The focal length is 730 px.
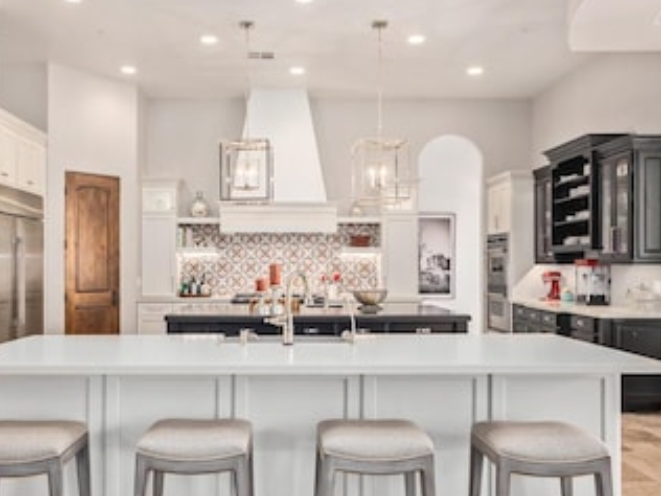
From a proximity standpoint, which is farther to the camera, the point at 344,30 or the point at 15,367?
the point at 344,30

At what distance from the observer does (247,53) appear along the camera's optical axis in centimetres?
720

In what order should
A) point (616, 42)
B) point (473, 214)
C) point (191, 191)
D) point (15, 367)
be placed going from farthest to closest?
1. point (473, 214)
2. point (191, 191)
3. point (616, 42)
4. point (15, 367)

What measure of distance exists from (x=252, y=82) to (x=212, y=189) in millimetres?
1405

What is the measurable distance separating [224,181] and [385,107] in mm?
4470

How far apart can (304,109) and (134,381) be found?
584cm

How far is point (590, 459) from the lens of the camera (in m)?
2.75

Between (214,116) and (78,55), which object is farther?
(214,116)

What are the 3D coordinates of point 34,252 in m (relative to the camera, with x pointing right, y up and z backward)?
(-2.86, -0.04, -6.90)

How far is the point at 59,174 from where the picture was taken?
293 inches

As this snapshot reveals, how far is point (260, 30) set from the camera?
652 cm

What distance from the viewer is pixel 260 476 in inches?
129

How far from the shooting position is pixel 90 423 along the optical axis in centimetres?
318

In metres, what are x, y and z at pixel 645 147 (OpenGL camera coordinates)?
(2.74, 0.87, -6.69)

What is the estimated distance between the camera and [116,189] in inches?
319

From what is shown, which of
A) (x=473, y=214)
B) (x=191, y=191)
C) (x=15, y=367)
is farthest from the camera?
(x=473, y=214)

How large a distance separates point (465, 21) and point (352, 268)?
11.5 ft

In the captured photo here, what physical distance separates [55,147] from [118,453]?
5.07m

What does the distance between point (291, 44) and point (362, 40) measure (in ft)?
2.19

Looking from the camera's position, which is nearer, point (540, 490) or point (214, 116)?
point (540, 490)

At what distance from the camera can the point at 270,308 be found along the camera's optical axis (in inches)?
154

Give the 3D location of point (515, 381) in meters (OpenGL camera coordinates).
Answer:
(0.82, -0.60, -3.33)

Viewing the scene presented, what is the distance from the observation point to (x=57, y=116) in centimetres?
748
